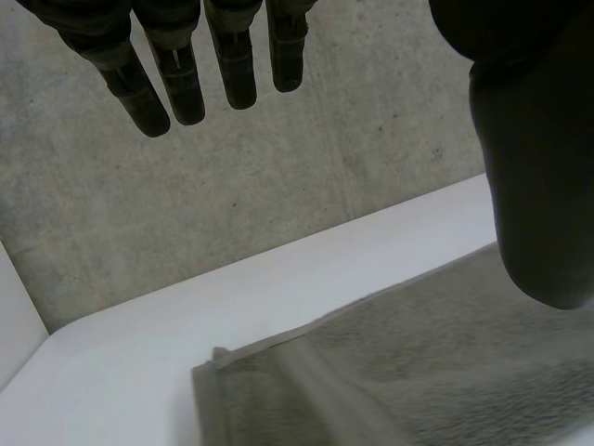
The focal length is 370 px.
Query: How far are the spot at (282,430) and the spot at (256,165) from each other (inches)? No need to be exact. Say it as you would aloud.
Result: nineteen inches
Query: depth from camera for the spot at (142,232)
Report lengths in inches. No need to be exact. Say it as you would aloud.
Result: twenty-four inches
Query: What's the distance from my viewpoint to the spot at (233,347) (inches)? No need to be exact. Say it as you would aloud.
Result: fifteen inches
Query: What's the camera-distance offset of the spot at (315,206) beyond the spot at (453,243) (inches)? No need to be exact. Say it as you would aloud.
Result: nine inches
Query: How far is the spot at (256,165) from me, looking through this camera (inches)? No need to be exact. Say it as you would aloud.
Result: twenty-five inches
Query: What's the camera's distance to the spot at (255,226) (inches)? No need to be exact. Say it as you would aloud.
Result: twenty-six inches
